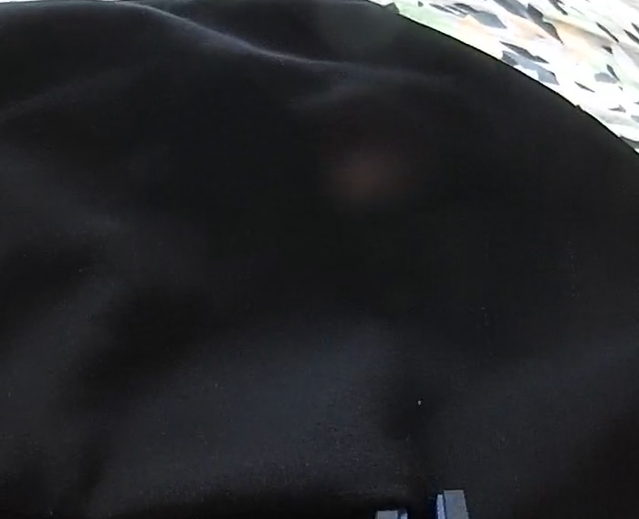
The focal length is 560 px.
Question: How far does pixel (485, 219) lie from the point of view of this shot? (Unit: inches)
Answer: Depth: 7.8 in.

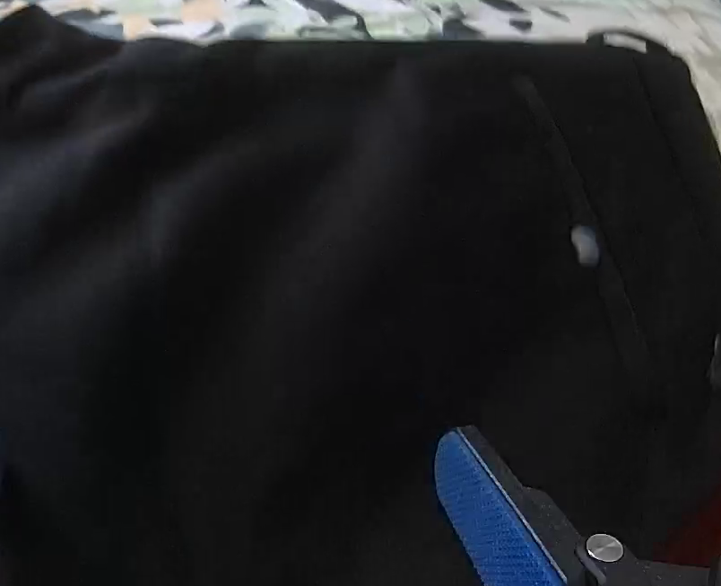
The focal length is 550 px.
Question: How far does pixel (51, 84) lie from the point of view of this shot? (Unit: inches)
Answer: Depth: 6.0 in.

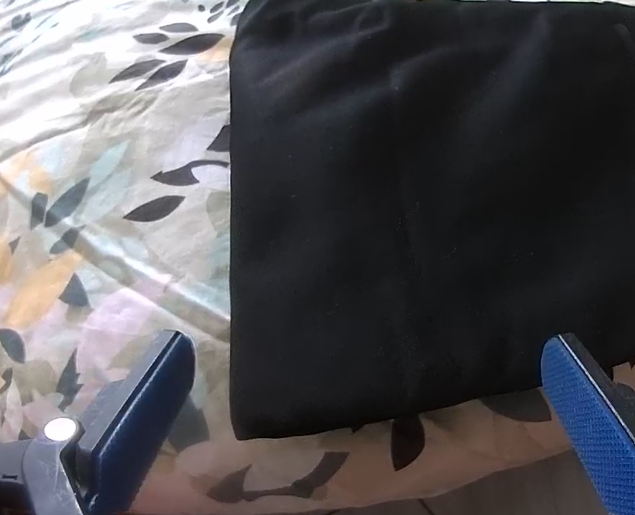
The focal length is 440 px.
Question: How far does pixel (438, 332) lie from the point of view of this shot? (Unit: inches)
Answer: Depth: 5.2 in.

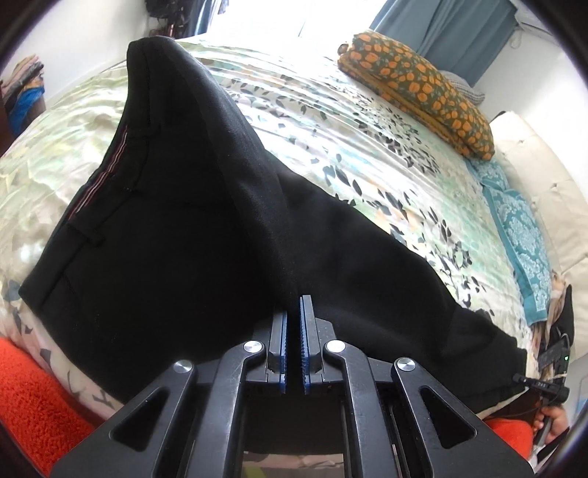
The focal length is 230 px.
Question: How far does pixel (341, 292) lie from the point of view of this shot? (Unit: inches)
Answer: Depth: 6.0 in.

